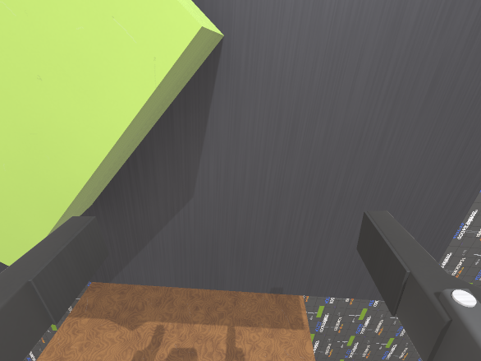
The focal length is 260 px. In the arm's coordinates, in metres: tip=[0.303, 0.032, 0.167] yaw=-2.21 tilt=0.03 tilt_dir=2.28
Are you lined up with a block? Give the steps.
Block: pixel (83, 99)
Spot straight below the gripper: (242, 159)
Error right in the picture ≈ -0.052 m
Error up in the picture ≈ 0.048 m
Picture right, in the arm's axes = (cos(yaw), sin(yaw)) = (cos(-2.21), sin(-2.21)) = (-0.597, -0.803)
Picture up, in the arm's axes = (-sin(yaw), cos(yaw)) = (0.803, -0.597)
Move = error right · picture right + error up · picture up = -0.052 · (-0.597, -0.803) + 0.048 · (0.803, -0.597) = (0.070, 0.013) m
New position = tip + move = (0.303, 0.032) + (0.070, 0.013) = (0.373, 0.045) m
Distance to move = √(0.070² + 0.013²) = 0.071 m
Lined up (within 0.02 m)? 0.071 ≥ 0.02, so no
